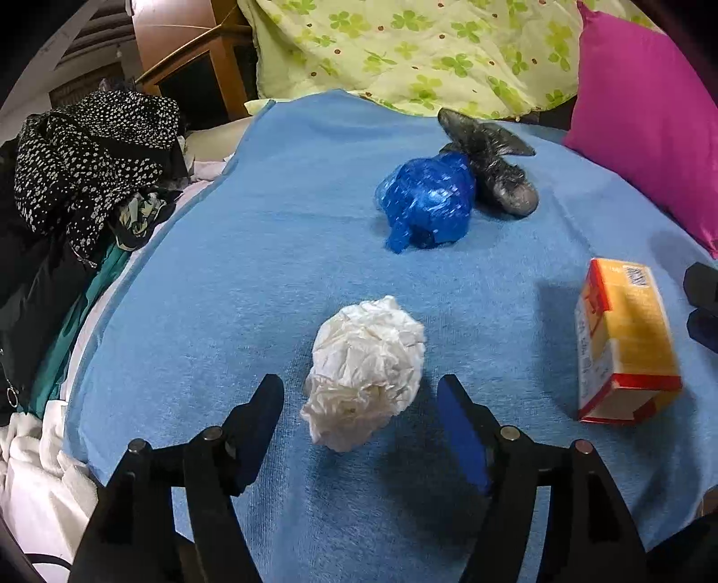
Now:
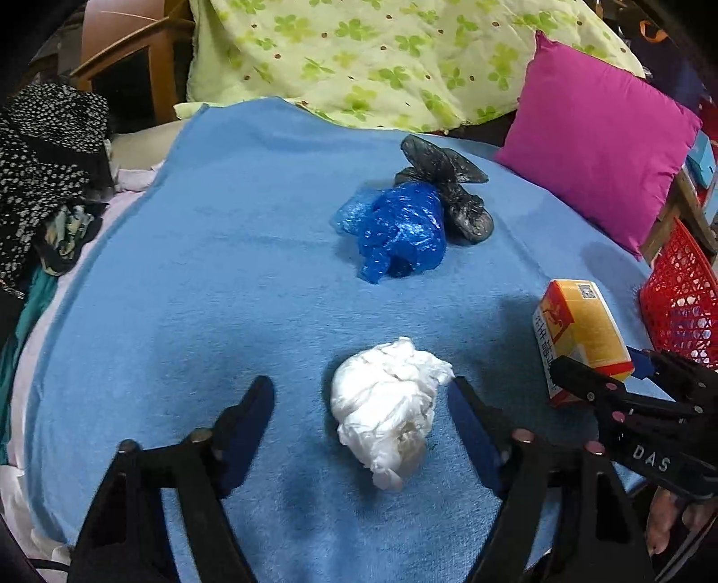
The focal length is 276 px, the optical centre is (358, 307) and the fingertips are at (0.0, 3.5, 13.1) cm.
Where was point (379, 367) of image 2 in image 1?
[354, 322]
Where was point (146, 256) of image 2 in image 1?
[204, 233]
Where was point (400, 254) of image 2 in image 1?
[417, 221]
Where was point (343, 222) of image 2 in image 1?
[380, 197]
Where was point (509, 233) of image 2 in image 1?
[562, 211]
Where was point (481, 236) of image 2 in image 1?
[522, 208]
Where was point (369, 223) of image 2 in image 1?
[389, 192]
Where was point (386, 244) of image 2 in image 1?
[403, 211]
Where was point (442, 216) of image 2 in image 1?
[470, 185]
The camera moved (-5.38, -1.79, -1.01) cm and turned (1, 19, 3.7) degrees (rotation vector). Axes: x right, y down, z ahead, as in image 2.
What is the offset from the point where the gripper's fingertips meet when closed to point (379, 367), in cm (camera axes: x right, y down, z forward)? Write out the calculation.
Match in image 1: (354, 322)
Lens distortion: small
Corrected for the turn = (354, 322) rotated by (-1, -19, -3.7) degrees = (260, 331)
Disparity in x = 260 - 379 = -119 px
Pixels from centre = 260 - 358 = -98 px
Depth = (focal length * move right - pixels from centre * move ahead) / disparity = (276 * (-5.38) - (-98) * (-1.01)) / (-119) = (-1484.88 - 98.98) / (-119) = -1583.86 / (-119) = 13.3 cm
Right of the camera = (x - centre x) * depth / focal length = (379 - 358) * 13.3 / 276 = 1.0 cm
Down from the camera = (y - centre y) * depth / focal length = (367 - 307) * 13.3 / 276 = 2.9 cm
Offset = (right, down, depth) - fingertips = (1.0, 2.9, 13.3) - (0.0, 3.5, 13.1) = (1.0, -0.6, 0.2) cm
Would the fingertips close on that exact spot? yes
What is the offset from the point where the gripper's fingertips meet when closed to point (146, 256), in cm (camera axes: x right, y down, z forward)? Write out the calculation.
Match in image 1: (204, 233)
Lens distortion: too large to triangulate
Estimated depth ≈ 22.7 cm
Right of the camera ≈ -22.8 cm
Down from the camera ≈ -5.5 cm
Offset = (right, down, depth) - fingertips = (-22.8, -5.5, 22.7) - (0.0, 3.5, 13.1) = (-22.8, -9.0, 9.6) cm
Would the fingertips close on that exact spot? no
